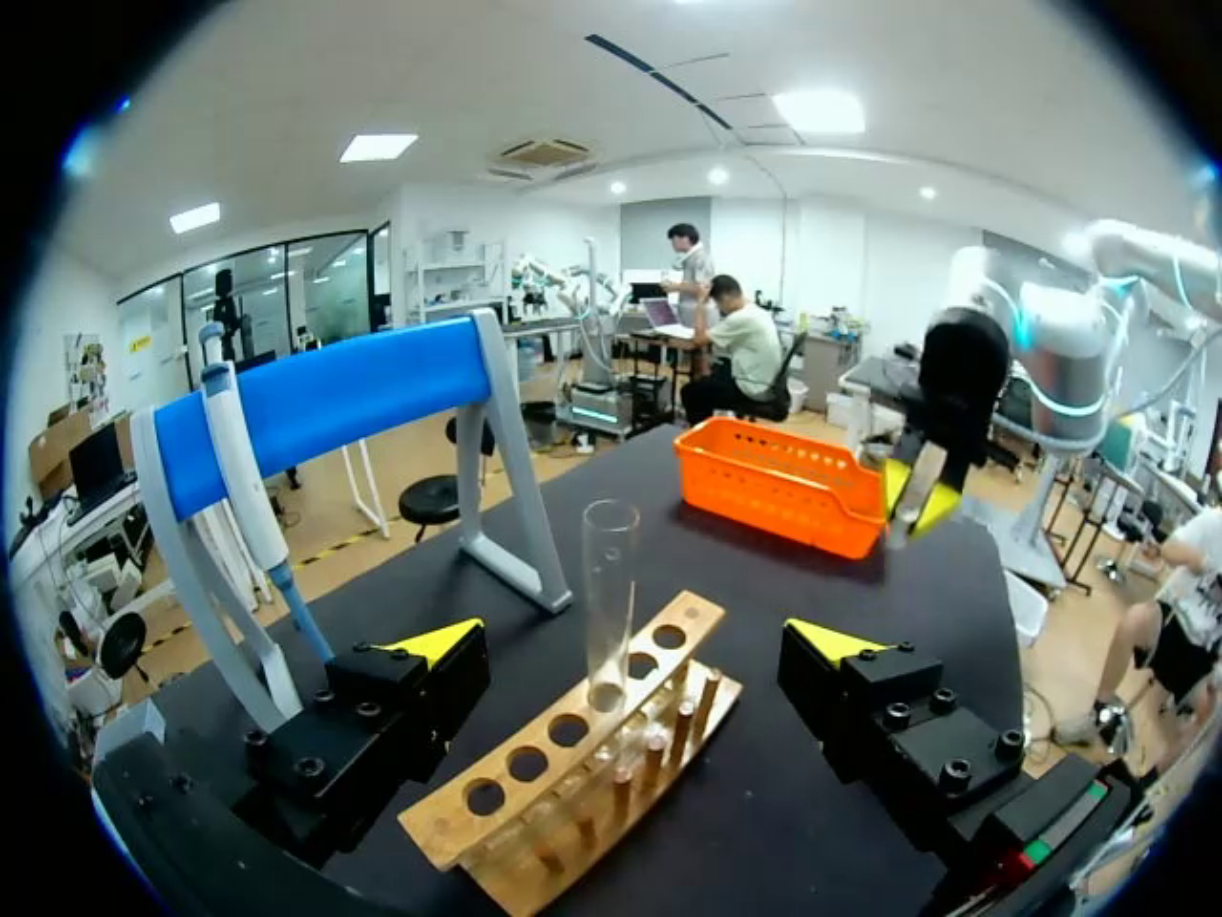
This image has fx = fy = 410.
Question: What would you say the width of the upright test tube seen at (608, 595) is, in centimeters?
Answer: 1.9

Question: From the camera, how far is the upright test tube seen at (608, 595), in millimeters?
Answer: 152

